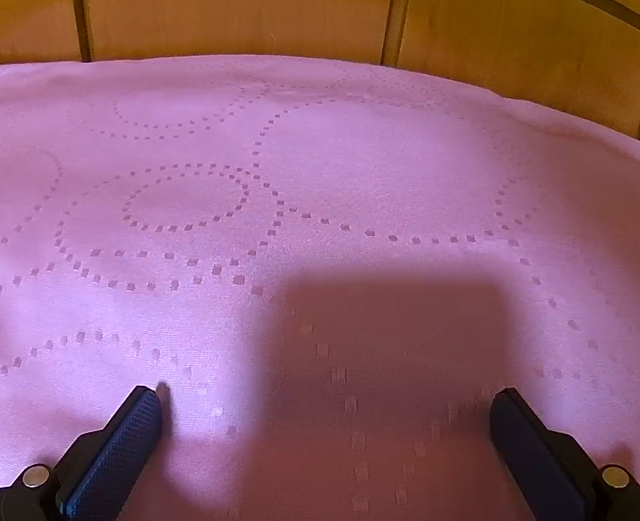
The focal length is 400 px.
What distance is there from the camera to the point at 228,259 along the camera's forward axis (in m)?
0.149

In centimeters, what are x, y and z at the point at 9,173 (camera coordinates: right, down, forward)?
(-19.4, -5.8, 19.1)

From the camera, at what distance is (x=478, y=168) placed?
0.747 feet

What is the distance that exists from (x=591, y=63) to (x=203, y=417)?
0.545m

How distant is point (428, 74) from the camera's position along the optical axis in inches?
16.63

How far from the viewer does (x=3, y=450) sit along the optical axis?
0.084 metres

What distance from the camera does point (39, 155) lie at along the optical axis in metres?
0.207

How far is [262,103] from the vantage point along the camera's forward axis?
267 millimetres

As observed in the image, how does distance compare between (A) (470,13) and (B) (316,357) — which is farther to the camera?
(A) (470,13)

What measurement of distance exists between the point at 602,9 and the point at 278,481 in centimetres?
55.5

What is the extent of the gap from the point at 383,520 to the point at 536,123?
366 mm

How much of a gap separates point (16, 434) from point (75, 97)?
0.307 meters

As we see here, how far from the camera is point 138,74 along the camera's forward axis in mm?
332

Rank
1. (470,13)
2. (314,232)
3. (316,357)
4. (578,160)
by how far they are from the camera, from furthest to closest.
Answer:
1. (470,13)
2. (578,160)
3. (314,232)
4. (316,357)

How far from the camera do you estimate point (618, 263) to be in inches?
7.01

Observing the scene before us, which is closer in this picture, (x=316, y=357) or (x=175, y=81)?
(x=316, y=357)

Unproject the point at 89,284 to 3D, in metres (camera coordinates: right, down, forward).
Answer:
(-0.086, 0.008, 0.132)

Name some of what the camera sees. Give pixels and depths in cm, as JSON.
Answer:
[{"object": "pink patterned cloth", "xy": [212, 213], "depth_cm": 16.9}]
